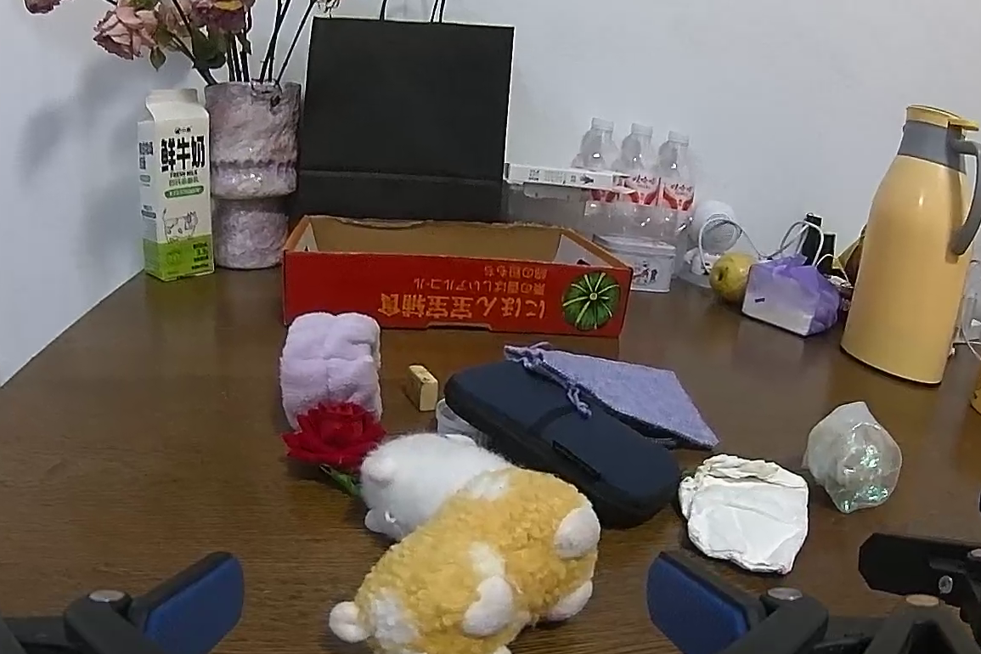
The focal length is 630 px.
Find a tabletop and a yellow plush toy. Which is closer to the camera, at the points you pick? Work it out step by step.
Tabletop: at (93, 431), depth ≈ 36.9 cm
Yellow plush toy: at (484, 592), depth ≈ 19.9 cm
Comparison: 19.9 < 36.9
Answer: yellow plush toy
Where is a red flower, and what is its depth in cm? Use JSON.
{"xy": [335, 435], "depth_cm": 32.8}
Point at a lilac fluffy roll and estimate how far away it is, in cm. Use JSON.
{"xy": [331, 380], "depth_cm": 35.4}
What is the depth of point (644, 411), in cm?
39.8
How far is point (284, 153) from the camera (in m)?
0.724
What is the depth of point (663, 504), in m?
0.319
